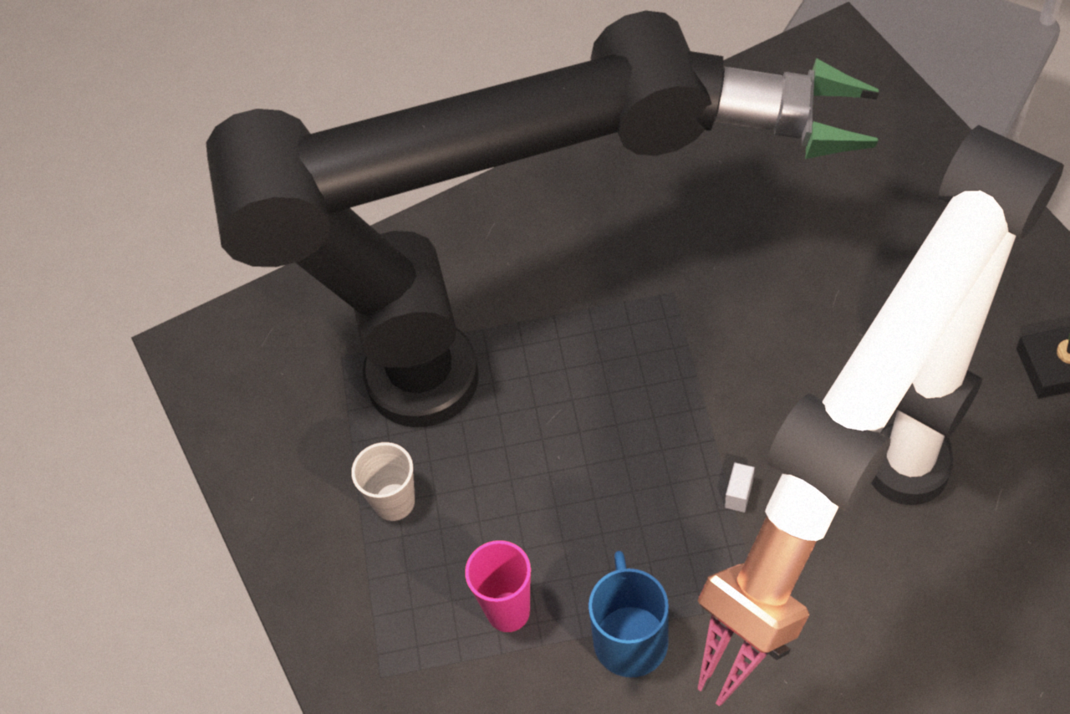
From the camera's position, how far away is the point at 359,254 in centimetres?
144.0

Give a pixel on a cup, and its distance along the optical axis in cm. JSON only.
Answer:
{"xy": [500, 580], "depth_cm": 153.3}

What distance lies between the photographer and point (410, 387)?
5.432ft

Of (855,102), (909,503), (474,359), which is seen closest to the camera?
(909,503)

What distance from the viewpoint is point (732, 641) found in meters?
1.51

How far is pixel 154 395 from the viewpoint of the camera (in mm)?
2820

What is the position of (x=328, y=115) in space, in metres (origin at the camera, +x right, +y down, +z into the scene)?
(-0.461, -0.537, 3.175)

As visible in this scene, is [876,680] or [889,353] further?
[876,680]

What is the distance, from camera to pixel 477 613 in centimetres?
155.1

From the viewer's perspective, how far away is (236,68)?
327.5 cm

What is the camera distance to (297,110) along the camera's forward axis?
10.467 ft

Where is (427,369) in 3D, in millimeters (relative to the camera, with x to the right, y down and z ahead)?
(-123, 14, 1627)

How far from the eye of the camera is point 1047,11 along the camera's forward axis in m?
2.51

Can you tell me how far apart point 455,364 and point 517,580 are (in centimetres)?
28.9

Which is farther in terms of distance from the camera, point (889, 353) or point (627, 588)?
point (627, 588)

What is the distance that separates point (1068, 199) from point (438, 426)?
5.744 feet

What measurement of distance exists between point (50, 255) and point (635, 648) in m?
2.02

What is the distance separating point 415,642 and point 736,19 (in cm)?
208.4
